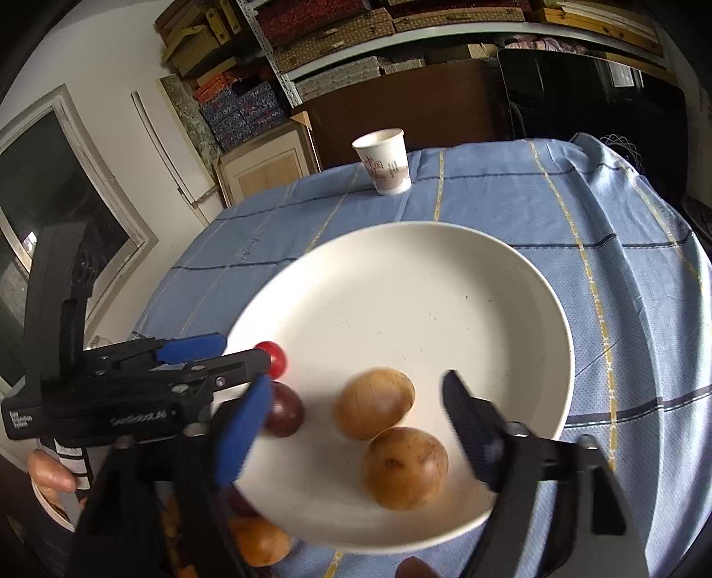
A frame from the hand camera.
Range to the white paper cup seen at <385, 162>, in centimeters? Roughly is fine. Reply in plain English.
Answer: The white paper cup seen at <385, 162> lies at roughly 33cm from the camera.
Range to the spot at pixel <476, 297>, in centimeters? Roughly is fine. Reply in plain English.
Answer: The spot at pixel <476, 297> lies at roughly 20cm from the camera.
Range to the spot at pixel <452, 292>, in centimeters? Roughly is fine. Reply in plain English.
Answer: The spot at pixel <452, 292> lies at roughly 21cm from the camera.
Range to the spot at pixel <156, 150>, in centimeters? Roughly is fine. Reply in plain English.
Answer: The spot at pixel <156, 150> lies at roughly 97cm from the camera.
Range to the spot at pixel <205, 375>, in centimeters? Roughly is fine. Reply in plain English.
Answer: The spot at pixel <205, 375> lies at roughly 11cm from the camera.
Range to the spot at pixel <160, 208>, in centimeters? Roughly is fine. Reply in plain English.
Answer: The spot at pixel <160, 208> lies at roughly 108cm from the camera.
